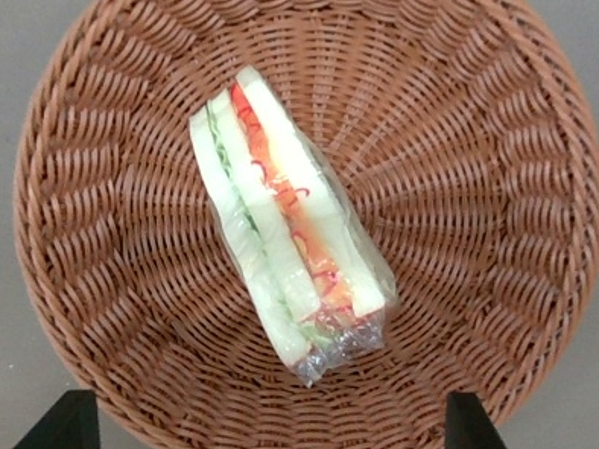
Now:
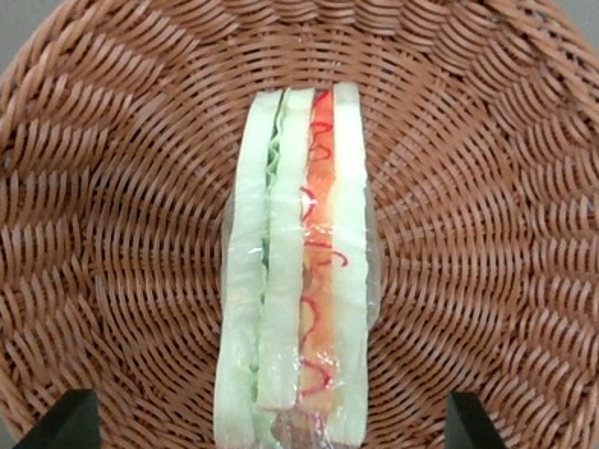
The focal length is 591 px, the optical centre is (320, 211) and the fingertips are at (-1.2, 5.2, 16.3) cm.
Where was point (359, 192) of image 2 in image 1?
[291, 138]
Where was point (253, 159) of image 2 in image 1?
[209, 164]
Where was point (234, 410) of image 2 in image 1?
[284, 334]
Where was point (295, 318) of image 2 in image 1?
[294, 252]
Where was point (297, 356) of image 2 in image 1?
[308, 274]
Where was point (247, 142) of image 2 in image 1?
[200, 156]
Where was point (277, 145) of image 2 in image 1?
[221, 144]
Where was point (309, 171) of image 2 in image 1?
[249, 147]
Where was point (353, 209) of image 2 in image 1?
[293, 152]
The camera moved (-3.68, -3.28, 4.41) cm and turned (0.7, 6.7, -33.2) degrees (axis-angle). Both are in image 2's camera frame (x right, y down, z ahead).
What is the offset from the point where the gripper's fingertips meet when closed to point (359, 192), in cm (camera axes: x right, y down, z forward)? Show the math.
In image 1: (291, 138)
Lens distortion: small
Corrected for the turn = (291, 138) rotated by (-0.7, -6.7, 33.2) degrees = (268, 121)
Disparity in x = 268 - 359 = -91 px
Pixels from centre = 268 - 320 = -52 px
Depth = (focal length * move right - pixels from centre * move ahead) / disparity = (591 * (-3.68) - (-52) * 4.41) / (-91) = (-2174.88 - (-229.32)) / (-91) = -1945.56 / (-91) = 21.4 cm
Right of the camera = (x - centre x) * depth / focal length = (359 - 320) * 21.4 / 591 = 1.4 cm
Down from the camera = (y - centre y) * depth / focal length = (192 - 211) * 21.4 / 591 = -0.7 cm
From the fingertips = (right, down, depth) - fingertips = (1.4, -0.7, 21.4) - (-1.2, 5.2, 16.3) = (2.6, -5.9, 5.1) cm
Between the fingers? no
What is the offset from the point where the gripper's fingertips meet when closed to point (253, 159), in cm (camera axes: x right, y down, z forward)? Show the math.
In image 1: (209, 164)
Lens distortion: small
Corrected for the turn = (209, 164) rotated by (-0.7, -6.7, 33.2) degrees = (183, 96)
Disparity in x = 183 - 253 = -70 px
Pixels from centre = 183 - 320 = -137 px
Depth = (focal length * move right - pixels from centre * move ahead) / disparity = (591 * (-3.68) - (-137) * 4.41) / (-70) = (-2174.88 - (-604.17)) / (-70) = -1570.71 / (-70) = 22.4 cm
Right of the camera = (x - centre x) * depth / focal length = (253 - 320) * 22.4 / 591 = -2.5 cm
Down from the camera = (y - centre y) * depth / focal length = (159 - 211) * 22.4 / 591 = -2.0 cm
From the fingertips = (right, down, depth) - fingertips = (-2.5, -2.0, 22.4) - (-1.2, 5.2, 16.3) = (-1.3, -7.2, 6.1) cm
Between the fingers? no
